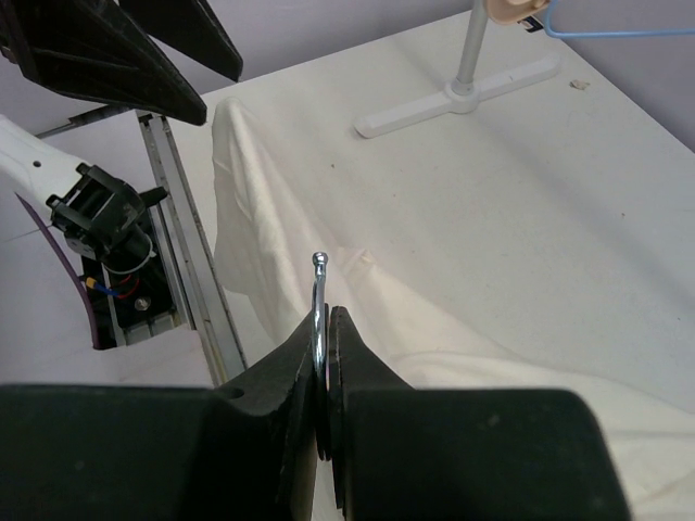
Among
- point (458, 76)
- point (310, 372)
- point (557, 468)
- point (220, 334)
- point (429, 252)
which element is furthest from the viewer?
point (458, 76)

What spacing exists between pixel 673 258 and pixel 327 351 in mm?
608

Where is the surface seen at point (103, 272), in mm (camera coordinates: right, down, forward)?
(-323, 8, 558)

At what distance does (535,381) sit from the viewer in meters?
0.459

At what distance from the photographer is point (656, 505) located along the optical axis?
380 mm

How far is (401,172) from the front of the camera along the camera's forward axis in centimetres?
62.8

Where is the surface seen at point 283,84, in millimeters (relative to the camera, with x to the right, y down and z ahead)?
(-111, -318, 737)

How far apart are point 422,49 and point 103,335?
0.695 meters

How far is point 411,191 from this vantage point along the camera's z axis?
1.999ft

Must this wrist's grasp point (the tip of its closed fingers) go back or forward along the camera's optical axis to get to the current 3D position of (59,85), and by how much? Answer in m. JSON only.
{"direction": "forward", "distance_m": 0.064}

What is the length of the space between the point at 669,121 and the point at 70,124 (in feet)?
3.181

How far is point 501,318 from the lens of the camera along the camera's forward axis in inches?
20.06

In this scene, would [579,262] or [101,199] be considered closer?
[101,199]

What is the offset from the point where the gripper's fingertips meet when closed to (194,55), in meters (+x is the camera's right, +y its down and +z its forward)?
(-0.084, -0.142, 0.100)

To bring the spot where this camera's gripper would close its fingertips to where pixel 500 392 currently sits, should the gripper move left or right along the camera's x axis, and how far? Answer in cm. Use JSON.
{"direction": "right", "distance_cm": 1.9}

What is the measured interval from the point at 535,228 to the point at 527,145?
0.152 m

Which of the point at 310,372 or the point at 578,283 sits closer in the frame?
the point at 310,372

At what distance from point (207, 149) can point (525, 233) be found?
19.31 inches

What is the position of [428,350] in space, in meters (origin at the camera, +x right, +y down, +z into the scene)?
(0.091, 0.094, 0.481)

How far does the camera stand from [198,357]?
50.2 cm

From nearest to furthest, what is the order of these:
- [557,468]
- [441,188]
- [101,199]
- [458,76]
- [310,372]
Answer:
[557,468] < [310,372] < [101,199] < [441,188] < [458,76]

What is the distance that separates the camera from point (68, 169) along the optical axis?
43.5 cm

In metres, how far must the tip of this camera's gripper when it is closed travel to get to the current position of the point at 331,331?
0.035

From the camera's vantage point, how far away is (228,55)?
0.245 metres

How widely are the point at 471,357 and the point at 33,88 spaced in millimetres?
746

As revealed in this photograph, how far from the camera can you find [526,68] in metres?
0.704
